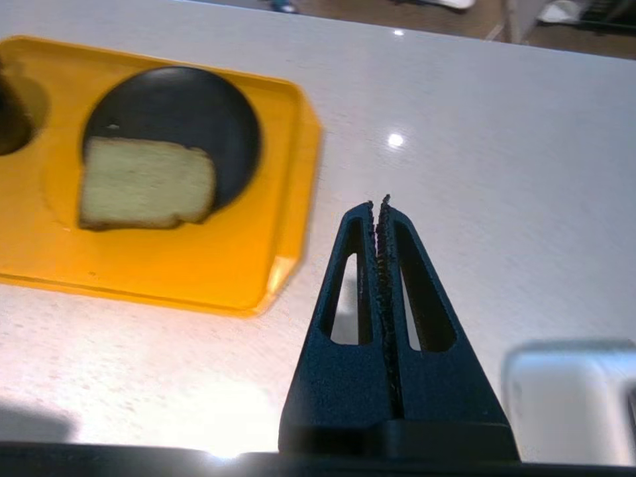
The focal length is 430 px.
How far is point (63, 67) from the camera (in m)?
0.527
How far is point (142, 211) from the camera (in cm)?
44.4
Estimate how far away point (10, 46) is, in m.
0.520
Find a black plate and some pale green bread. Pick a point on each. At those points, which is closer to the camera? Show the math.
Black plate: pixel (176, 105), depth ≈ 51.5 cm
Pale green bread: pixel (150, 177), depth ≈ 45.9 cm
Compare the depths: 45.9 < 51.5
Closer to the camera: pale green bread
